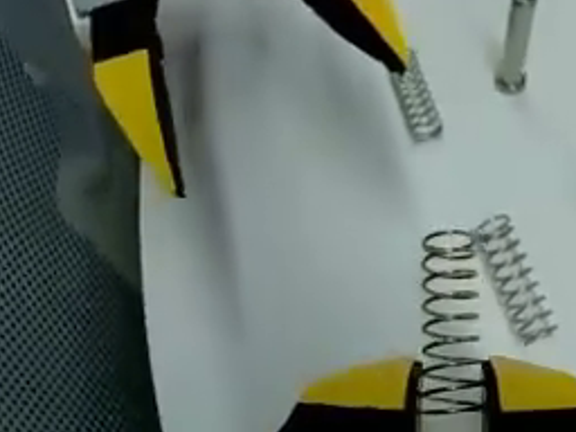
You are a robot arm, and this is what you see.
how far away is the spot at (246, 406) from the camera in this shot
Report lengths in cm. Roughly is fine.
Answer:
18
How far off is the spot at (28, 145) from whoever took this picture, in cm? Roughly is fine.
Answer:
22
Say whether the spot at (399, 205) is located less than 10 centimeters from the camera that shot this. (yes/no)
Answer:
no
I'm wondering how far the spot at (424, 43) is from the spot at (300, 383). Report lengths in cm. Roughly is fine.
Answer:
19
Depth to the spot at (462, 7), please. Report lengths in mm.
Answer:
252
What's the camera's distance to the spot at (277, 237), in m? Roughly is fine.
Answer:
0.21
